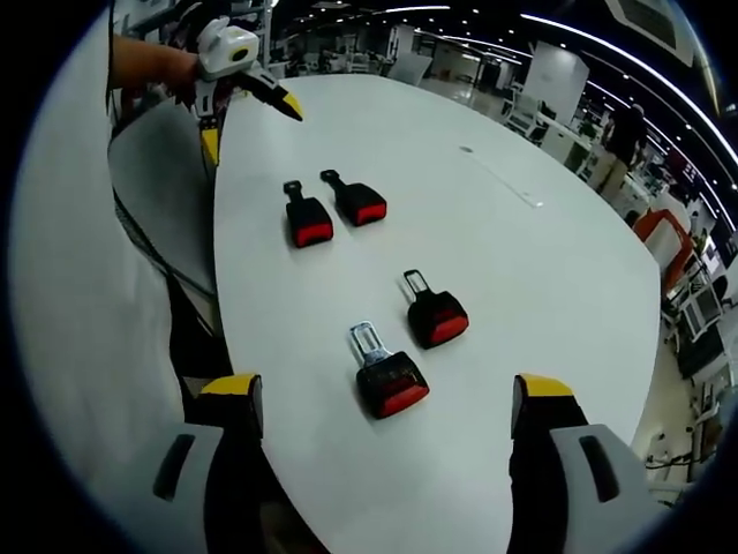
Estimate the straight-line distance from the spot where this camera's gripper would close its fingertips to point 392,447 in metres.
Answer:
0.096

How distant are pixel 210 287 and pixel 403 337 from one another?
0.755 feet

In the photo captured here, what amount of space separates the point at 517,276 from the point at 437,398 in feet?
0.738

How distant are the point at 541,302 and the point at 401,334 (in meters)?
0.224

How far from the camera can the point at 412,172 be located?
0.456m

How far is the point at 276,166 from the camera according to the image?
0.411m

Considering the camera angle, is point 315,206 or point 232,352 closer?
point 232,352

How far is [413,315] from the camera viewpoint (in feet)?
0.786

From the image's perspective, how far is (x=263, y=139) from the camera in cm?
49.3

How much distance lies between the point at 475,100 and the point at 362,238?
4.475 metres

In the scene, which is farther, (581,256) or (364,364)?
(581,256)

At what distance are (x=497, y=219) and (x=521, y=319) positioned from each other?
0.211 m

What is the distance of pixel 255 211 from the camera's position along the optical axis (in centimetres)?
32.9

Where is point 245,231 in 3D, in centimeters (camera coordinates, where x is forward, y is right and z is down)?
(30.2, -18.1, -6.3)

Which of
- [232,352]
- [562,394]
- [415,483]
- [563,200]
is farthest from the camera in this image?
[563,200]

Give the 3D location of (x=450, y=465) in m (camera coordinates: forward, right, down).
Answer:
(0.163, 0.067, 0.169)

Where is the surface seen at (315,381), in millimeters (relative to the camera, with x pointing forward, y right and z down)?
(200, -54, 94)

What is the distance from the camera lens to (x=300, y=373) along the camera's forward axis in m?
0.203

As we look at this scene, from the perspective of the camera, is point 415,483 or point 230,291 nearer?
point 415,483

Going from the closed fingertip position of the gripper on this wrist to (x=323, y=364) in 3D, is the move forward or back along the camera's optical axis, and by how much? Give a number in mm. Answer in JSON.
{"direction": "forward", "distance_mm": 86}

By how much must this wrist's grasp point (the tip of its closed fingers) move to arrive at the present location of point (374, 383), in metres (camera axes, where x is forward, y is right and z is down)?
(0.061, -0.005, 0.026)

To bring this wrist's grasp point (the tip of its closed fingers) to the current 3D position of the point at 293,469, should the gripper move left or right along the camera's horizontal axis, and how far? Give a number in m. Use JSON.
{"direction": "left", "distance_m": 0.072}

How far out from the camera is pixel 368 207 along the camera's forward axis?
0.319m

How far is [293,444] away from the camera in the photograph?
0.161 meters

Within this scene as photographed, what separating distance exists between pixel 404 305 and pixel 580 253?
1.528ft

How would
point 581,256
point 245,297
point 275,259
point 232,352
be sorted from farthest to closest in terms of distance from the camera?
point 581,256
point 275,259
point 245,297
point 232,352

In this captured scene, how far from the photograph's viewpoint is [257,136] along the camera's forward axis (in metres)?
0.506
